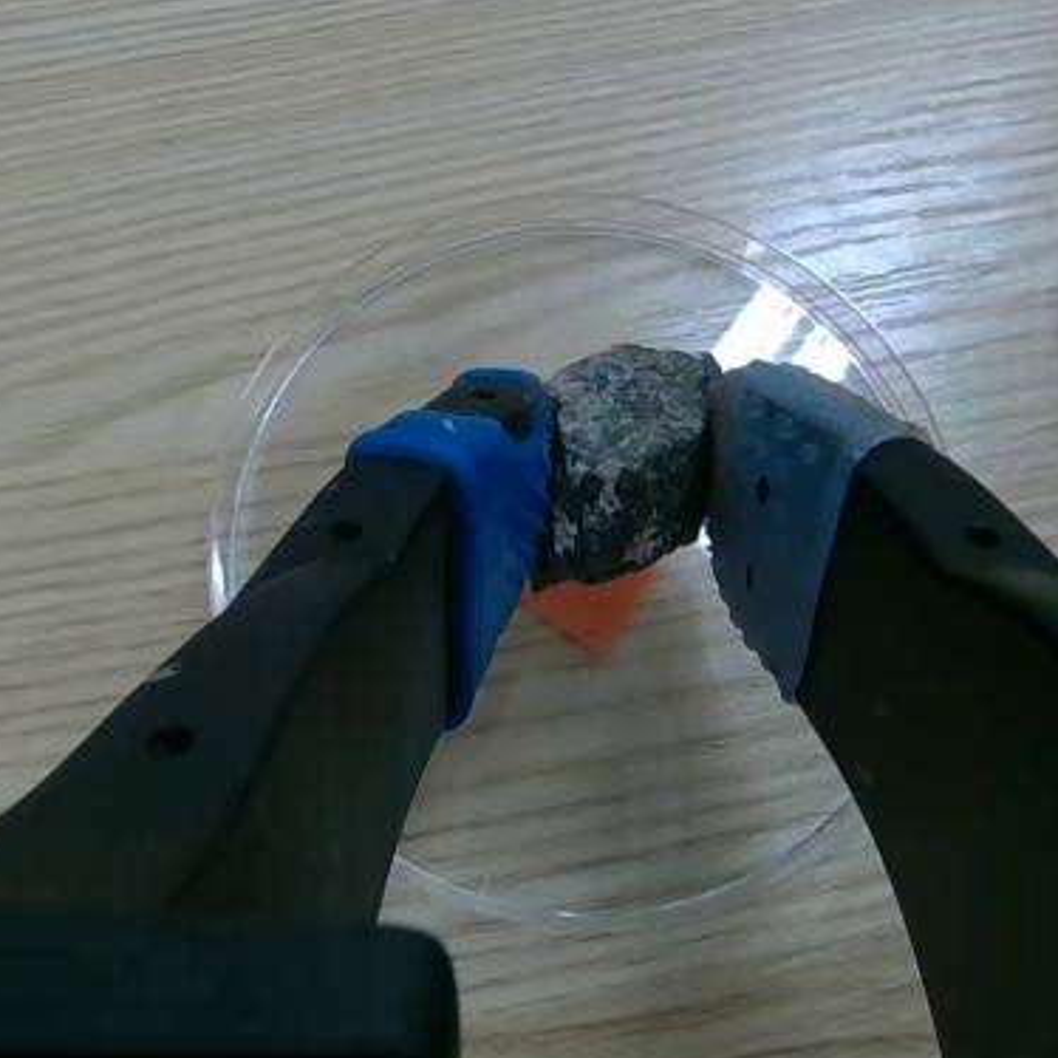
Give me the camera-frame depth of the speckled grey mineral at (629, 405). roughly 13.3 centimetres
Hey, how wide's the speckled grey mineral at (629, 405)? roughly 1.9 centimetres
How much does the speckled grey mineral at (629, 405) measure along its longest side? roughly 2.8 centimetres
